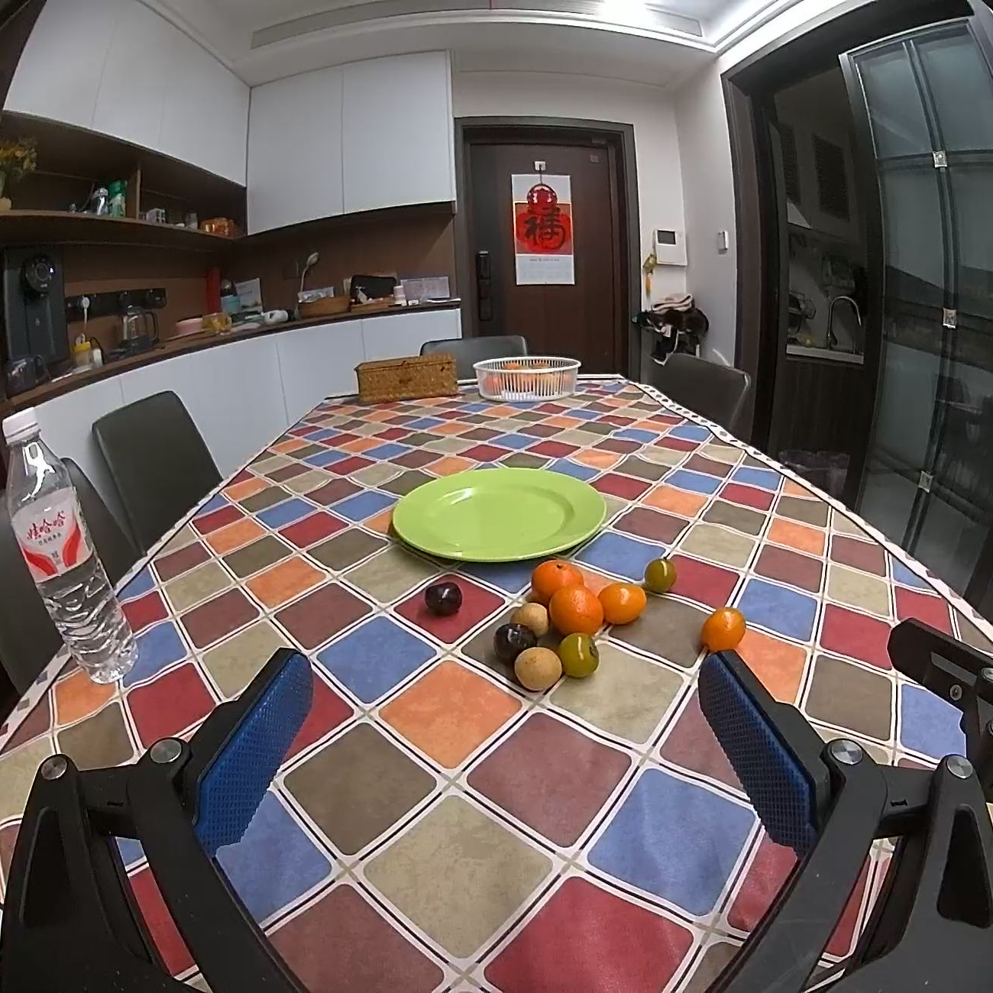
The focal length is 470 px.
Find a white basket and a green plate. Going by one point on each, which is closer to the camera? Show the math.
White basket: at (525, 377), depth ≈ 99.9 cm
Green plate: at (479, 515), depth ≈ 50.3 cm
Comparison: 50.3 < 99.9
Closer: green plate
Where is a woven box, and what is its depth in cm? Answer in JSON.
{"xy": [415, 377], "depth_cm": 110.9}
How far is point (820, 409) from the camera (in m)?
1.981
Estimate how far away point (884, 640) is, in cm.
28.0
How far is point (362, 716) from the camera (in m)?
0.265
